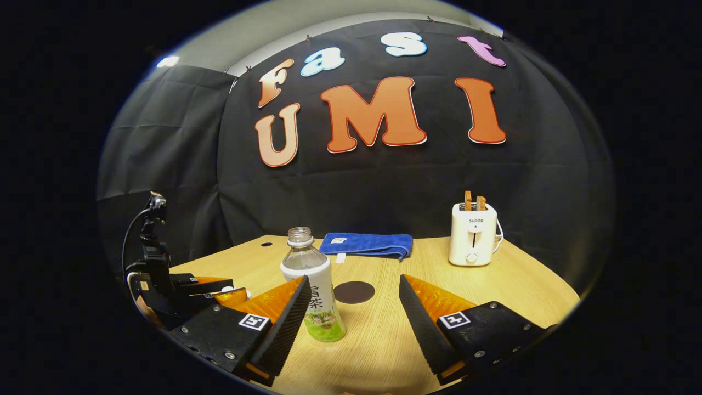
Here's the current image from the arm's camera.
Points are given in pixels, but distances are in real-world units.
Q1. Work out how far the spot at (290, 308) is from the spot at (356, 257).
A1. 46.8 cm

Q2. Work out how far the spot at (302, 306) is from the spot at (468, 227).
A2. 38.5 cm

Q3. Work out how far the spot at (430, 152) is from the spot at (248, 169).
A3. 80.4 cm

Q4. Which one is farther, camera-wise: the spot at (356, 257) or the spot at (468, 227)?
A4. The spot at (356, 257)

